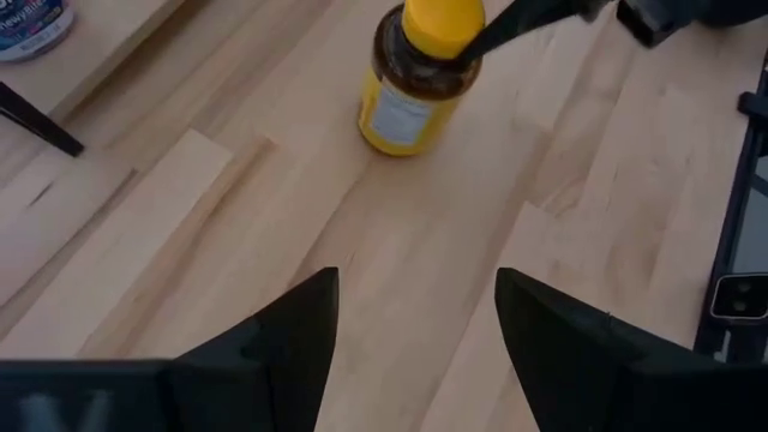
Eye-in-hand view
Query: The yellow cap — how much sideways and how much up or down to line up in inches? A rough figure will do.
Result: right 1, then up 3
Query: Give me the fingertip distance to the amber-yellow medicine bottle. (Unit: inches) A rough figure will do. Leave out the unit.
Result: 6
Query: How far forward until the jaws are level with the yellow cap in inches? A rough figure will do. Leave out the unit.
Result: 6
